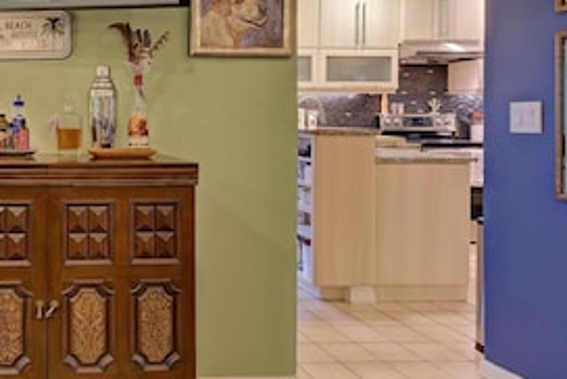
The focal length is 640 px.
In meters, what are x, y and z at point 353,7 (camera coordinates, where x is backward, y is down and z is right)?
(-5.84, -1.63, 0.59)

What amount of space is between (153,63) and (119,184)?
2.73 ft

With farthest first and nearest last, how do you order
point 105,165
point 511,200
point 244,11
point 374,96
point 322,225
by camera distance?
point 374,96
point 322,225
point 511,200
point 244,11
point 105,165

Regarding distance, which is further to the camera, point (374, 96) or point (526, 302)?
point (374, 96)

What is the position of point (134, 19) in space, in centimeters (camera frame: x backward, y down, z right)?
(-255, -70, -61)

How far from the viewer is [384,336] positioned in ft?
12.4

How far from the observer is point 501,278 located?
3.21 metres

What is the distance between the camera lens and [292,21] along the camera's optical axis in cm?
271

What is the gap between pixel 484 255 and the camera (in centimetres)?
333

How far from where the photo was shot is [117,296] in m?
1.96

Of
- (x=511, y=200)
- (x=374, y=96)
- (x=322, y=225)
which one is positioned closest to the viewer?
(x=511, y=200)

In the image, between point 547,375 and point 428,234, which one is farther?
point 428,234

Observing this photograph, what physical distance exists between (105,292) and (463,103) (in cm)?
538

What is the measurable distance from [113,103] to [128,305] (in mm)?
723

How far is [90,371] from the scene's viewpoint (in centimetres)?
196

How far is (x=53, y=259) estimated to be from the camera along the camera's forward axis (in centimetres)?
189

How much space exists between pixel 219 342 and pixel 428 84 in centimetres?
445

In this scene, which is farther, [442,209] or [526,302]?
[442,209]

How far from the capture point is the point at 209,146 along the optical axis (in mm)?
2700

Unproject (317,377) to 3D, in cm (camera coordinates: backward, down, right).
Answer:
(-312, 83, 12)

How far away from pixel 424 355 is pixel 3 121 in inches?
95.1

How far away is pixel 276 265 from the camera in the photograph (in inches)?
112

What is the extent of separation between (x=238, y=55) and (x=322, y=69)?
321 centimetres
